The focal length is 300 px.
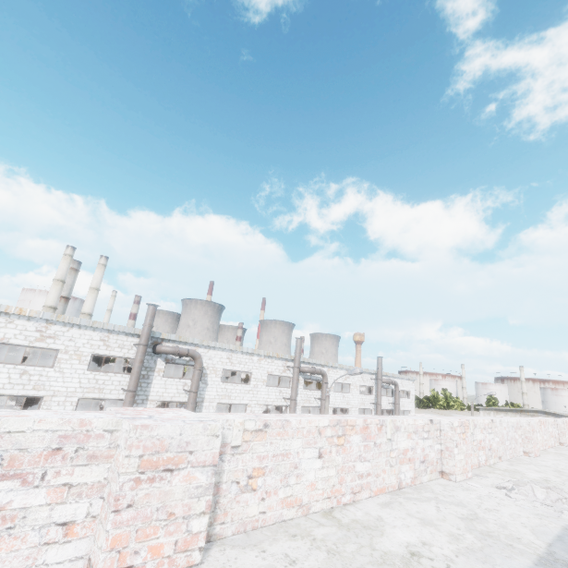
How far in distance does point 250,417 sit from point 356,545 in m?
1.23

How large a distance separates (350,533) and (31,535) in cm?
217

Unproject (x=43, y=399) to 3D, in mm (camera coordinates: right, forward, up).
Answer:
(-13159, 16268, -6419)

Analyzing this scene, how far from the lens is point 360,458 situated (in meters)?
3.20

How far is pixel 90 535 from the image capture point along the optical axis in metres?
1.65

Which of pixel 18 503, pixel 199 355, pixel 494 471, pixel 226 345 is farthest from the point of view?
pixel 226 345

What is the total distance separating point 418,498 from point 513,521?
889mm

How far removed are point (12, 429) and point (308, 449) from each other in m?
2.19

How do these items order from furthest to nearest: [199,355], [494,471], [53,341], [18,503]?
[199,355] → [53,341] → [494,471] → [18,503]

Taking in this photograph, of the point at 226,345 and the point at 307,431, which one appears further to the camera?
the point at 226,345

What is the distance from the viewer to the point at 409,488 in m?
3.68

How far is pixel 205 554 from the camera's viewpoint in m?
1.91

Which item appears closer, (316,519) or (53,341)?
(316,519)

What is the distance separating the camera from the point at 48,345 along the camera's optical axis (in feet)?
55.0

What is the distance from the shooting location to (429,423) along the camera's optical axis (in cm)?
430

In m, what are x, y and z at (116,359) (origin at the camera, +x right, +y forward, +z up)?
(-43.14, 76.54, -19.98)

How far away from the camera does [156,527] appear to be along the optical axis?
1690 millimetres

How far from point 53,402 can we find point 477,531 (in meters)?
20.6

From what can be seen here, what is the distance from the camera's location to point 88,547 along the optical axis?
164 centimetres

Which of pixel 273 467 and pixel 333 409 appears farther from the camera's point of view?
pixel 333 409

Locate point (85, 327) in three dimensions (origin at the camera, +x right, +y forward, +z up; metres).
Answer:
(-12.03, 18.02, -2.73)

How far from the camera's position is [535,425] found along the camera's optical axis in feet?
23.9

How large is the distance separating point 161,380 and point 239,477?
20416 mm
